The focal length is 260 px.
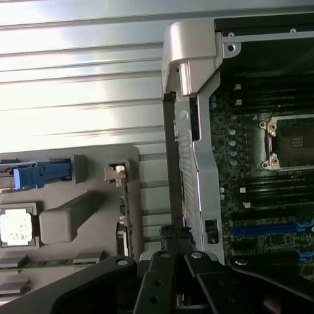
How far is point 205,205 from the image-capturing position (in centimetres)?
20.3

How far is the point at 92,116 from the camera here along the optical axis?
371mm

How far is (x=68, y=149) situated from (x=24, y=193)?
89mm

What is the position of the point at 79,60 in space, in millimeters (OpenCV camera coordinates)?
(-110, -138, 369)

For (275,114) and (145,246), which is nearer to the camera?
(275,114)

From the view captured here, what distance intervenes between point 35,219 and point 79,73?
0.707 feet

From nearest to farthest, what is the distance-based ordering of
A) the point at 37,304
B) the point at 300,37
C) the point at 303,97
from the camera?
the point at 37,304 < the point at 300,37 < the point at 303,97

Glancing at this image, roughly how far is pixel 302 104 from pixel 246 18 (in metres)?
0.200

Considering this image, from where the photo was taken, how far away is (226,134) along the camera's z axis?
1.149 feet

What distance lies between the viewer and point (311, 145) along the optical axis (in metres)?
0.349

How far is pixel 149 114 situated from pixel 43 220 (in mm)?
205

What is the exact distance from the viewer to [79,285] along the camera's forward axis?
0.085m

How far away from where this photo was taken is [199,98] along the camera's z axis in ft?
0.713

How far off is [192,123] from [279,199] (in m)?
0.210

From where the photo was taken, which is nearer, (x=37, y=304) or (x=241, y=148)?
(x=37, y=304)

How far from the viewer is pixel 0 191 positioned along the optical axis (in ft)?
0.738

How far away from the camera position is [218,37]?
203 mm

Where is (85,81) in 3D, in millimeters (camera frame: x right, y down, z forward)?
(-102, -109, 370)

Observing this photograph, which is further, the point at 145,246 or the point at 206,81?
the point at 145,246

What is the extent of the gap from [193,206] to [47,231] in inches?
5.24

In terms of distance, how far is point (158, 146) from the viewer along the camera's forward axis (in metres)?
0.371

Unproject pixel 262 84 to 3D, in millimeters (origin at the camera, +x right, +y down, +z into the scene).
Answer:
(142, -99, 346)

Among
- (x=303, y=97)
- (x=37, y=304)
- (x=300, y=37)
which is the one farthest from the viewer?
(x=303, y=97)
